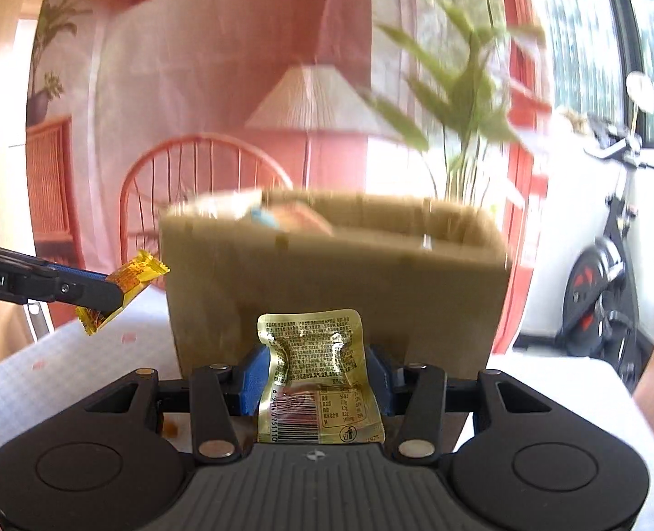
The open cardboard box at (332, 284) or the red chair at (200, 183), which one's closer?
Pretty sure it's the open cardboard box.
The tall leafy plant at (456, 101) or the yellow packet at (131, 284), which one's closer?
Pretty sure it's the yellow packet.
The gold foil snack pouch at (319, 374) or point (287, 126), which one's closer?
Pretty sure it's the gold foil snack pouch at (319, 374).
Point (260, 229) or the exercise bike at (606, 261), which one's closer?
Pretty sure it's point (260, 229).
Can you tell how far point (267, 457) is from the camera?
Around 0.05 m.
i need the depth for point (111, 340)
It's about 0.45 m away.
